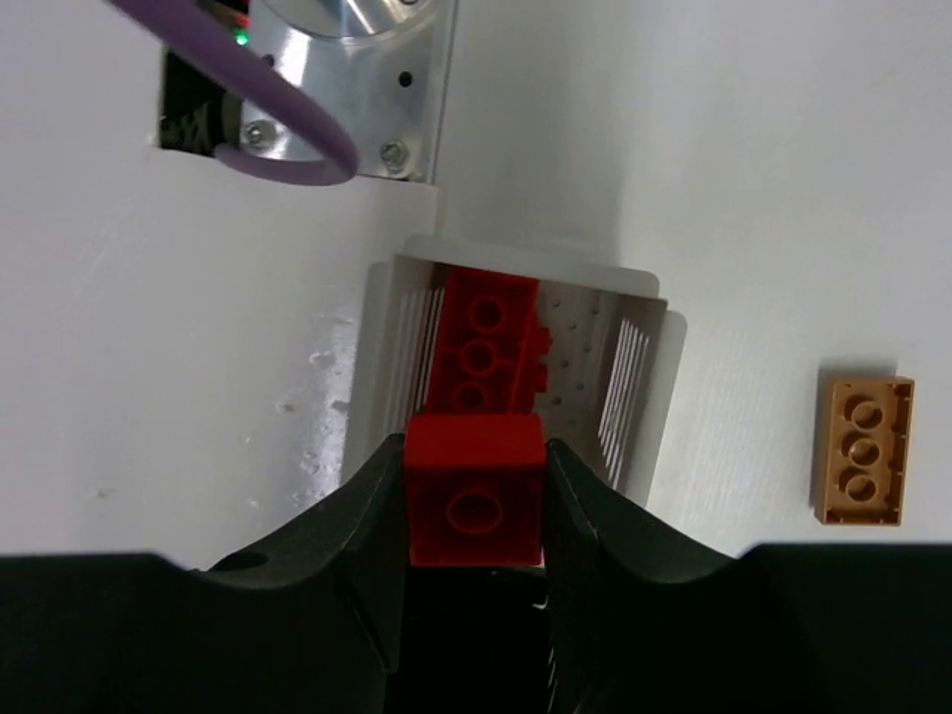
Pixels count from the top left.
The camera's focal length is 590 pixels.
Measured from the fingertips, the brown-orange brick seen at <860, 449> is 19.1 centimetres away.
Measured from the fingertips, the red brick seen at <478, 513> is 2.0 centimetres away.
